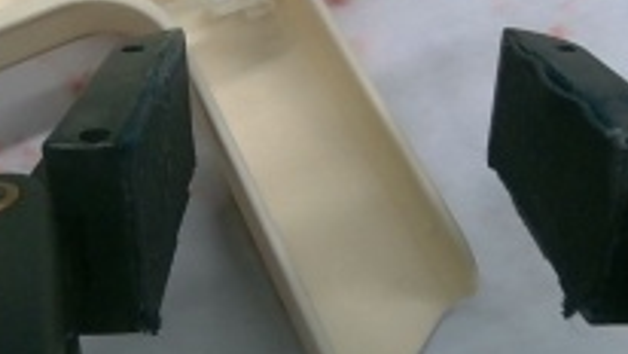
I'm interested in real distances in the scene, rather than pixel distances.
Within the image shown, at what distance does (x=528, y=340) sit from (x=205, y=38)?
0.268ft

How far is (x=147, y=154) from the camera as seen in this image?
0.256ft

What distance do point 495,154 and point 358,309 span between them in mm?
37

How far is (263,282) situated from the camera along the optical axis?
119 millimetres

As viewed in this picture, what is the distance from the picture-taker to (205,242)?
11.9 centimetres

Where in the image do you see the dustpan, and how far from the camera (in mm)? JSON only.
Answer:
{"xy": [333, 218], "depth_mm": 122}

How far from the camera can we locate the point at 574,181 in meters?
0.084

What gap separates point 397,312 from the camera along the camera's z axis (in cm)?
12.0

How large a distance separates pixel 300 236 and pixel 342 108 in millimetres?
26

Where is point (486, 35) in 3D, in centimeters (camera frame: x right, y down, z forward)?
(3.5, -2.9, 13.2)

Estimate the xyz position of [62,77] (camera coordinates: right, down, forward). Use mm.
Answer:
(-46, -18, 119)

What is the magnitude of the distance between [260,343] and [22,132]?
57 mm

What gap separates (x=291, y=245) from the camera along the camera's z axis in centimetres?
12.0

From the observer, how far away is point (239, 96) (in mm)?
124

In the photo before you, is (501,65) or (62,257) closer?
(62,257)

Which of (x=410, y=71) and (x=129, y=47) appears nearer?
(x=129, y=47)

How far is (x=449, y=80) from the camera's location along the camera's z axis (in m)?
0.129

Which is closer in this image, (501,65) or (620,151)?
(620,151)
